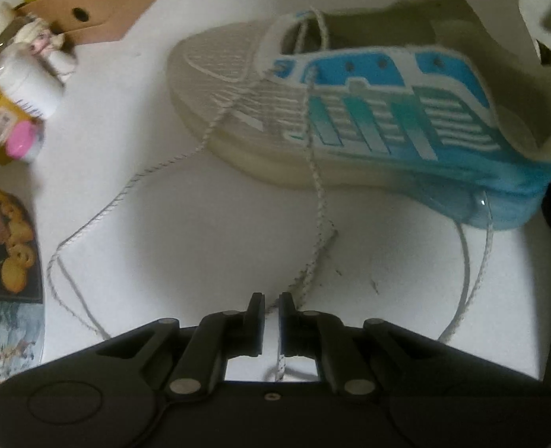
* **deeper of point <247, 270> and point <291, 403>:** point <247, 270>
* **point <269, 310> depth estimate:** 17.1 cm
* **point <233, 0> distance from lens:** 24.9 cm
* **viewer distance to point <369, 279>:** 17.0 cm
